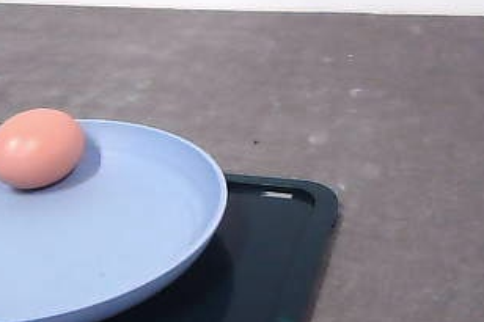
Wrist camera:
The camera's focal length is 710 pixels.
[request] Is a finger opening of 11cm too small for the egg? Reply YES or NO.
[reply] NO.
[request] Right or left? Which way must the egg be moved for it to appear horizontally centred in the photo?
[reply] Right.
